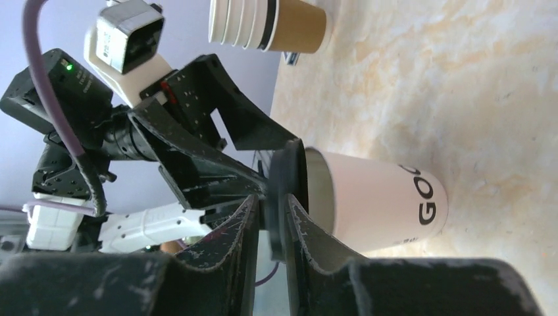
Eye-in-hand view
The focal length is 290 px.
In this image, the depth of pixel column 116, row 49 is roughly 0.191 meters.
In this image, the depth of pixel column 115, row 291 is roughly 0.031 meters.
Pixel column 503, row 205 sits 0.187 meters from the camera.
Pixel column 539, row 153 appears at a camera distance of 0.169 meters.
